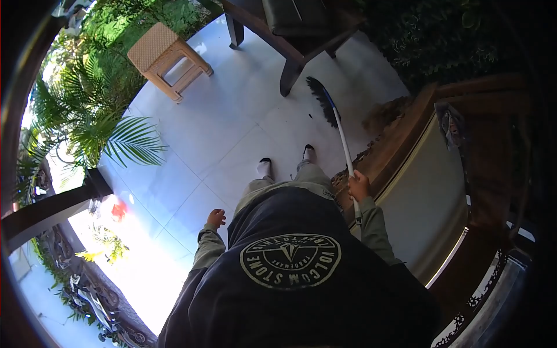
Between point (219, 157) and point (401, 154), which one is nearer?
point (401, 154)

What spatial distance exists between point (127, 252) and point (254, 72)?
2.55 metres

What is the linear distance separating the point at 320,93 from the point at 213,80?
2.782 ft

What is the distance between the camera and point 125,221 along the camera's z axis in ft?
4.71

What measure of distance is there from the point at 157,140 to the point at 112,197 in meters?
0.89

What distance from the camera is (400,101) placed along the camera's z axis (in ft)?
3.42

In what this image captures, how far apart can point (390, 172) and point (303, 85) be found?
0.88 meters

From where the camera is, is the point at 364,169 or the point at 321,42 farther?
the point at 364,169

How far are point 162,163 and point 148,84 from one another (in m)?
0.83

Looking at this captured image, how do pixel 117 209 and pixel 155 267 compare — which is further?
pixel 155 267

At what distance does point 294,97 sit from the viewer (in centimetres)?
126.9

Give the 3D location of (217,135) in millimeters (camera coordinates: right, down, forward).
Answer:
(-412, -329, 1296)

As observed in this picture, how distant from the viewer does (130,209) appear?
1.40 meters

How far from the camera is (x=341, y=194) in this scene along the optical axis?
2.937 feet

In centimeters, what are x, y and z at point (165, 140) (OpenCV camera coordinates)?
(-86.9, -31.2, 126.8)

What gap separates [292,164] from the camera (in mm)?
1344

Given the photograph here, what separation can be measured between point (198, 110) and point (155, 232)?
4.055 feet

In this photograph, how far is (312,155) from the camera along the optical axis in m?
1.33

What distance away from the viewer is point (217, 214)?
65.2 cm

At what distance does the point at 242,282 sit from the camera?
171 mm

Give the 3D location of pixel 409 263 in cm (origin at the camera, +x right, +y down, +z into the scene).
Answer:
(79.7, 49.5, 70.5)

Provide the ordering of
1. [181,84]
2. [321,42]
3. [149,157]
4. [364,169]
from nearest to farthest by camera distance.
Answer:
[321,42], [364,169], [181,84], [149,157]

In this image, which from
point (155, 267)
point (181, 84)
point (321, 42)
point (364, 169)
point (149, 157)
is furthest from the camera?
point (155, 267)
